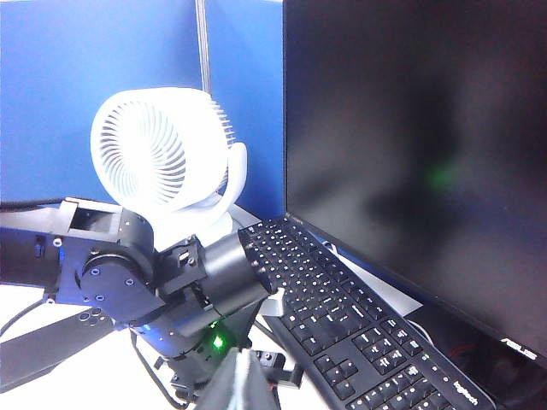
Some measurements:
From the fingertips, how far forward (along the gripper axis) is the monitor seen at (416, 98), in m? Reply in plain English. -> The fingertips would draw level with the monitor seen at (416, 98) after a forward move of 0.275 metres.
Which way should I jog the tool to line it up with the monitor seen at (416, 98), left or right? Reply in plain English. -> Compared with the jaws, the monitor seen at (416, 98) is off to the right.
